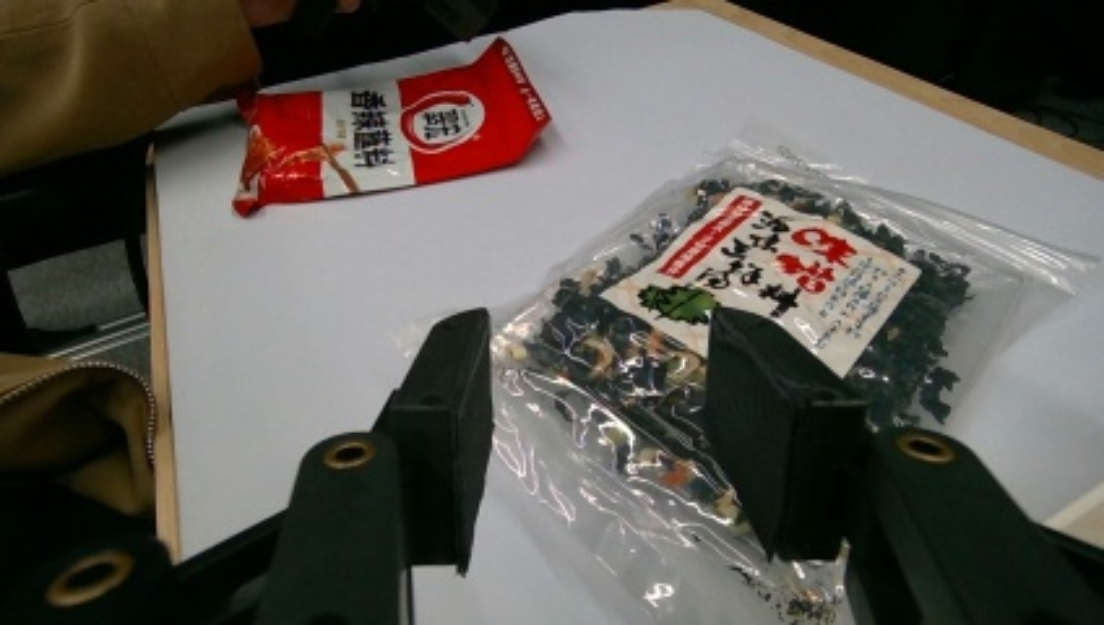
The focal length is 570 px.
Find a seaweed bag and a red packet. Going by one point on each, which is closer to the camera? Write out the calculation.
Seaweed bag: pixel (891, 279), depth ≈ 26.0 cm
Red packet: pixel (446, 123), depth ≈ 41.9 cm
Compare the depths: 26.0 < 41.9
Answer: seaweed bag
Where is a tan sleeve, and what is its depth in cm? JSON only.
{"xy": [108, 61], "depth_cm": 36.8}
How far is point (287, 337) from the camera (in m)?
0.282
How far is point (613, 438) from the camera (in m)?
0.211
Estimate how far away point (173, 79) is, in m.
0.395
